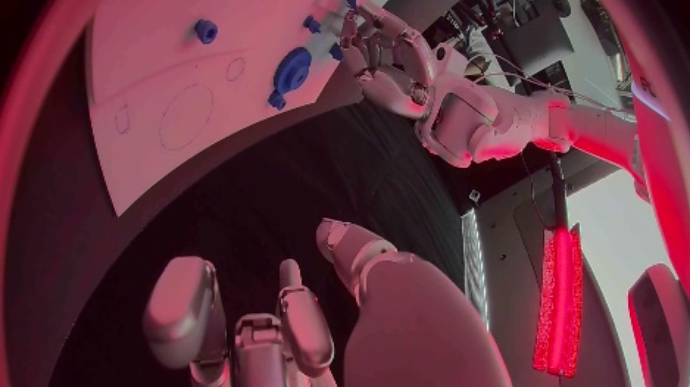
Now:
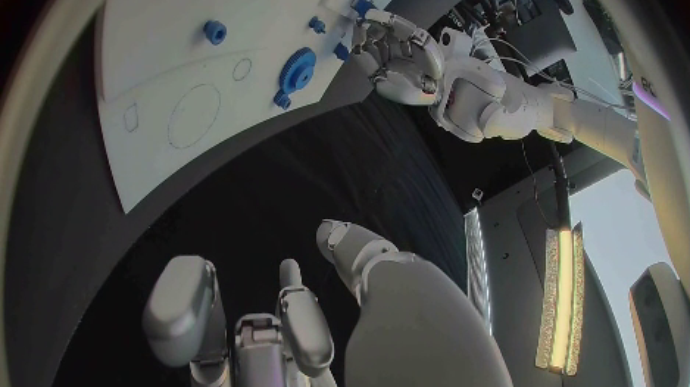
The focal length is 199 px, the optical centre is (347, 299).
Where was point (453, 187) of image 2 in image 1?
[451, 189]
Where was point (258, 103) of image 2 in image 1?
[252, 104]
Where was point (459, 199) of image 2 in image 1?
[456, 200]
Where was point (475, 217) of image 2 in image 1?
[473, 218]
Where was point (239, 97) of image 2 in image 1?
[232, 98]
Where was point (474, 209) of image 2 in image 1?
[471, 211]
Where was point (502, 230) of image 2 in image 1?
[499, 231]
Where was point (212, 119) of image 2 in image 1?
[205, 120]
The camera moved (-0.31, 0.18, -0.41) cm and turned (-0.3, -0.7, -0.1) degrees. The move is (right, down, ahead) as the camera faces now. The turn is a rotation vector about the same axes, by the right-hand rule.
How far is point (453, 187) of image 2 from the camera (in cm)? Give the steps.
Same point in image 1: (451, 189)
Lens distortion: too large to triangulate
Estimated depth ~ 270.3 cm
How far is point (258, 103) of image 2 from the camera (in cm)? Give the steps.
Same point in image 1: (252, 104)
Lens distortion: too large to triangulate
Estimated depth ~ 20.4 cm
